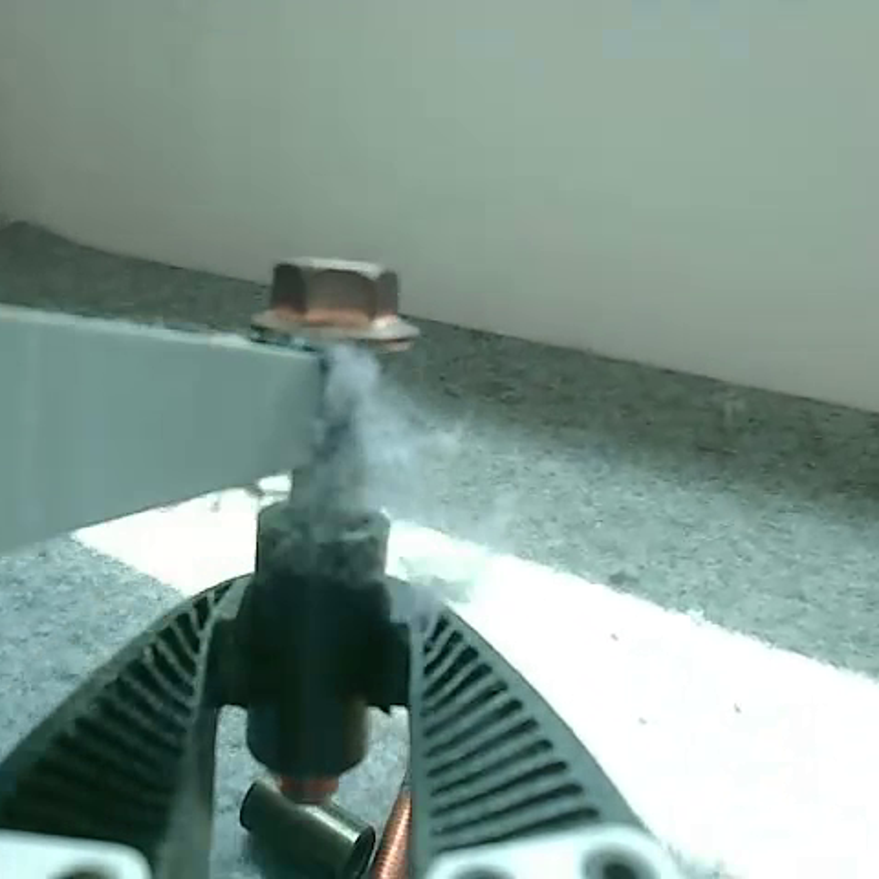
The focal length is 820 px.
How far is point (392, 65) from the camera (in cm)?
45.0
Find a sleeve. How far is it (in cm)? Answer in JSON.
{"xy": [310, 557], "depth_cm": 10.9}
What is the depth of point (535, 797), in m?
0.08
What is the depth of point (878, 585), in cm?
30.1
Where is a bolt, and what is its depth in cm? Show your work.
Location: (332, 299)
Endpoints: (334, 341), (340, 260)
Apparent size = √((340 − 334)² + (341 − 260)²) = 81 px
Physical size ≈ 1.1 cm
Distance = focal length × physical size / apparent size = 820 × 1.1 / 81 = 11.1 cm
